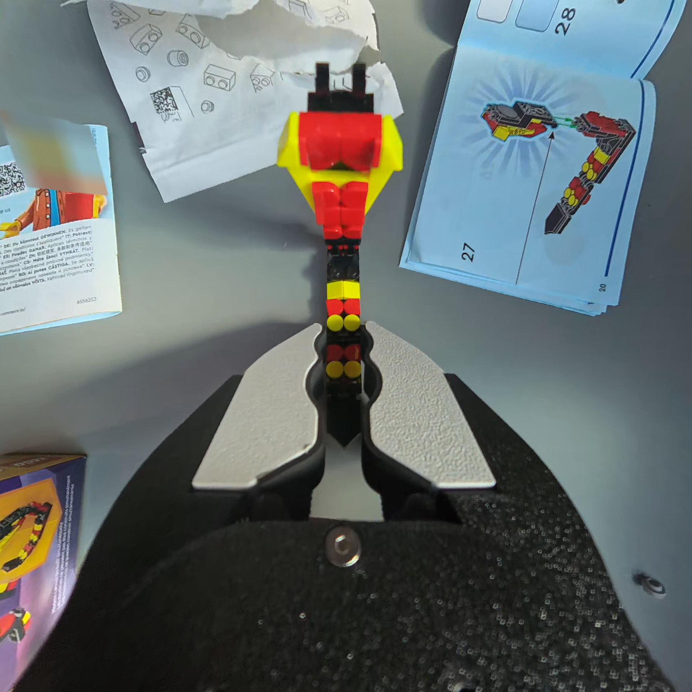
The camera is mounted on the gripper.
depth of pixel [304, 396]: 3.3 in
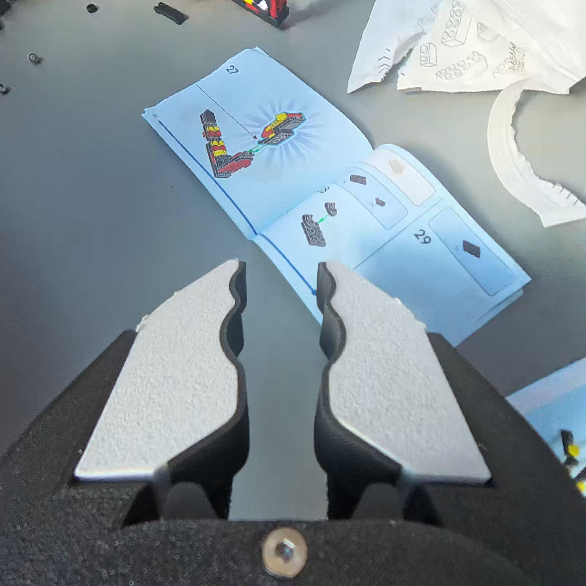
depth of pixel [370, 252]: 8.2 in
